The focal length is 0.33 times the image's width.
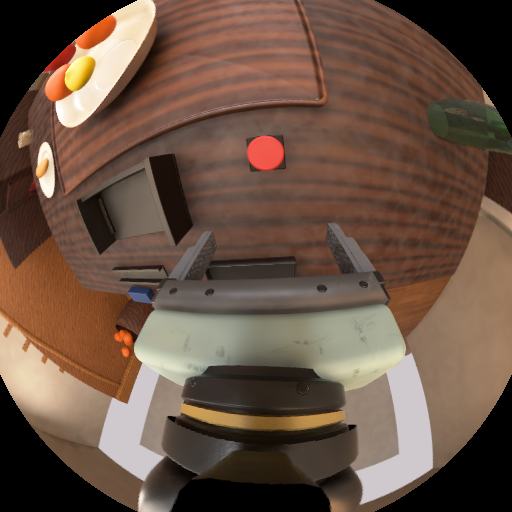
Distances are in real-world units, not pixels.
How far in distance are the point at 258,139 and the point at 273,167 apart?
0.049 m

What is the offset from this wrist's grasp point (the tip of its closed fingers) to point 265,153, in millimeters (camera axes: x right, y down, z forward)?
(0, -131, 57)

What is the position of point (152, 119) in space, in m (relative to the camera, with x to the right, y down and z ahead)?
(-0.219, -0.289, 0.229)

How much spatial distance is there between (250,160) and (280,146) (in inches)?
1.96

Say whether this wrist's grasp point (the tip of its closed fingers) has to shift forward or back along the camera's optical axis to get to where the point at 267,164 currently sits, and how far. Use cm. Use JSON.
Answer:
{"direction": "forward", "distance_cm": 6.7}

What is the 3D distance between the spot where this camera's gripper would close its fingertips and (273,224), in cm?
22.0

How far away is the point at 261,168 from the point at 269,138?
49 millimetres

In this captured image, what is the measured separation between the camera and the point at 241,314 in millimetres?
66

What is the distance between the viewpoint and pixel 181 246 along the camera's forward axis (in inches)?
16.85

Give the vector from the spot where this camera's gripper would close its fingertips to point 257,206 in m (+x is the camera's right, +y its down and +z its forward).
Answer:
(-0.010, -0.086, 0.191)

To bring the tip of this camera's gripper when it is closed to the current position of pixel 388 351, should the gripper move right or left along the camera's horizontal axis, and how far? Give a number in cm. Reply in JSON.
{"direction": "right", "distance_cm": 3.1}

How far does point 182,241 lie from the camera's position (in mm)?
418

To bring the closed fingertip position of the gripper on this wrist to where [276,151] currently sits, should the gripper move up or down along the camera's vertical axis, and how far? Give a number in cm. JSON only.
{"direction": "up", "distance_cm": 13.3}

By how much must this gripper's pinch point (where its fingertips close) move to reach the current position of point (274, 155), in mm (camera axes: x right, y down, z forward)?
(14, -128, 58)

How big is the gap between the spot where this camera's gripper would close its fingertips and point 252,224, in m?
0.223

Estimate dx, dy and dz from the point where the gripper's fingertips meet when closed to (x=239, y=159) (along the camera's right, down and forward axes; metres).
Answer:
(-0.046, -0.170, 0.135)

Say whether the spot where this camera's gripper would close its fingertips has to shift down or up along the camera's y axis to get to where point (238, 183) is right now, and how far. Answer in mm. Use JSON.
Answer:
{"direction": "up", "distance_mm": 129}

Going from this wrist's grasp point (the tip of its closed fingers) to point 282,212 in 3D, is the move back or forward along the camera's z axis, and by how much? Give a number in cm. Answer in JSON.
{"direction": "forward", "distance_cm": 19.4}

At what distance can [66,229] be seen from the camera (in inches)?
16.57

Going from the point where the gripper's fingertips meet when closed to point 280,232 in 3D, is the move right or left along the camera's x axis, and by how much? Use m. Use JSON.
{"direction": "right", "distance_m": 0.043}
